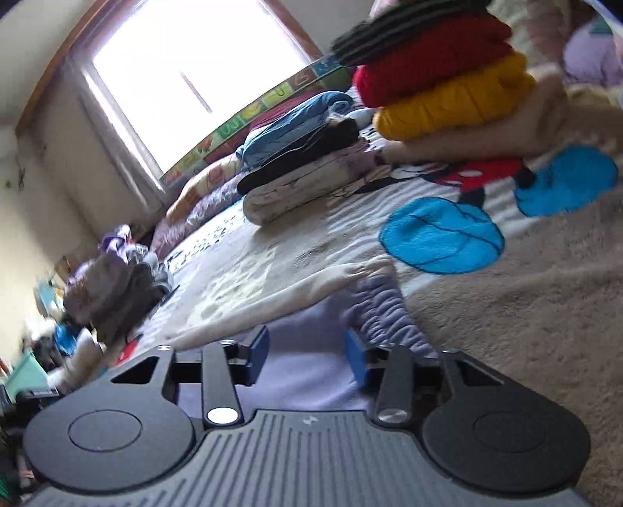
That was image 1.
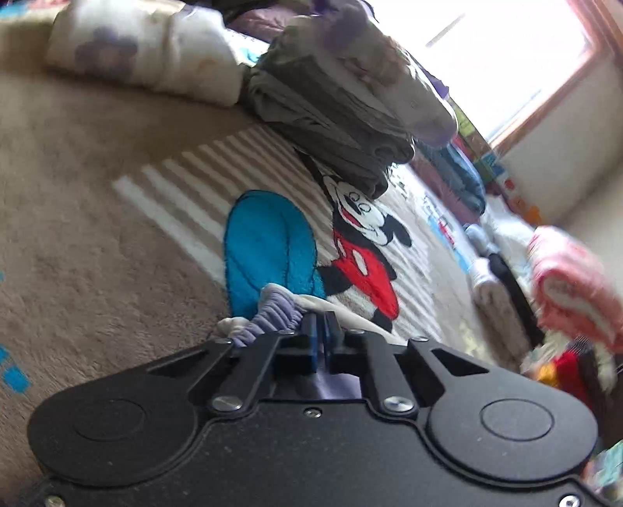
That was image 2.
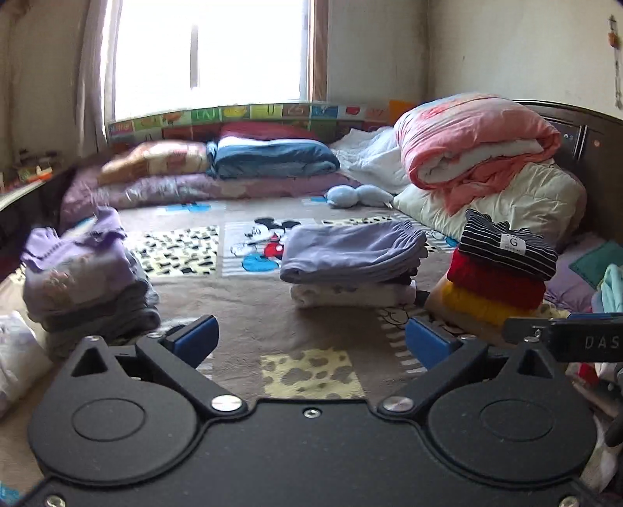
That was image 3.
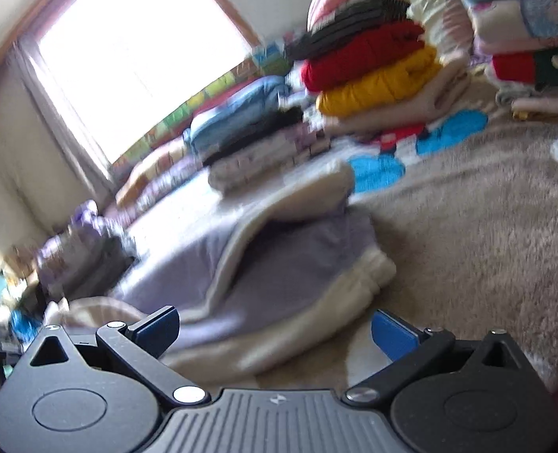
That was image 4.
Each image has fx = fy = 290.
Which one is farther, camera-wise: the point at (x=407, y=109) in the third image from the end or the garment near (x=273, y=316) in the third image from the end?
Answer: the point at (x=407, y=109) in the third image from the end
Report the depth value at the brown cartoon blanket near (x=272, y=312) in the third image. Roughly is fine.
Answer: 54 centimetres
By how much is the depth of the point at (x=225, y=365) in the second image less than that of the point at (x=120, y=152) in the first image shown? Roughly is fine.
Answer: 143 centimetres
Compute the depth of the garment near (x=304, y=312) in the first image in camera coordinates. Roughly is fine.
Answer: 16 centimetres
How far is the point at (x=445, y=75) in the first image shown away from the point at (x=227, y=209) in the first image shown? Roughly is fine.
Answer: 114 centimetres
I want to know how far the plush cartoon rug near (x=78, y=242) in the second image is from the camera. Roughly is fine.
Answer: 9 centimetres
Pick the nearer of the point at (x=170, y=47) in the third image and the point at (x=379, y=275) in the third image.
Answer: the point at (x=379, y=275) in the third image
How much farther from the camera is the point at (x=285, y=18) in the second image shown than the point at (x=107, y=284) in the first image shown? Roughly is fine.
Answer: 51 centimetres
